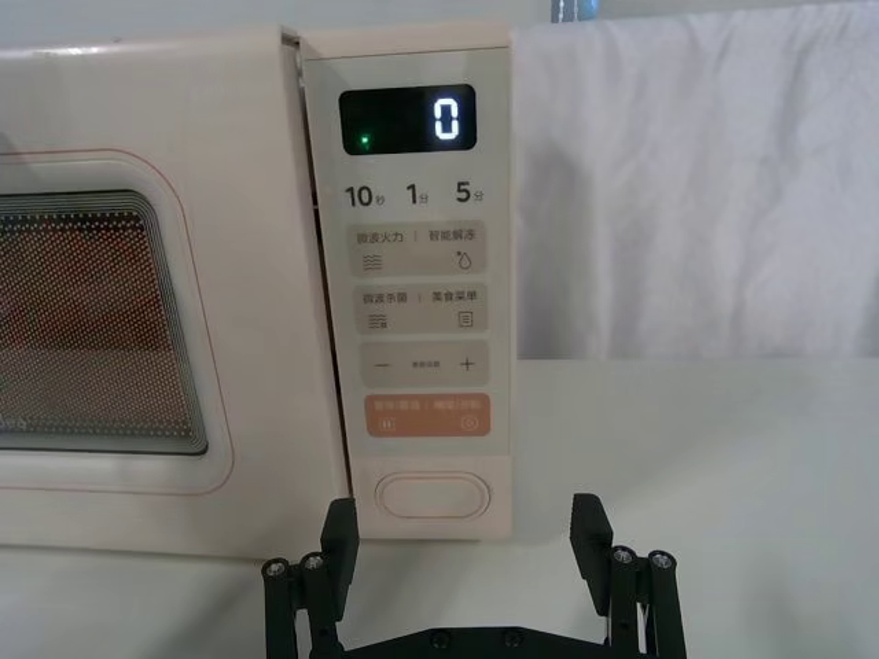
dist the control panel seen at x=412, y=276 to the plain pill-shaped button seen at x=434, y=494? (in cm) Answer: 11.4 cm
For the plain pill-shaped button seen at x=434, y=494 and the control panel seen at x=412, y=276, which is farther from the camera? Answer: the plain pill-shaped button
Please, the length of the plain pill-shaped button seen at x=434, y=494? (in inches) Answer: 2.2 in
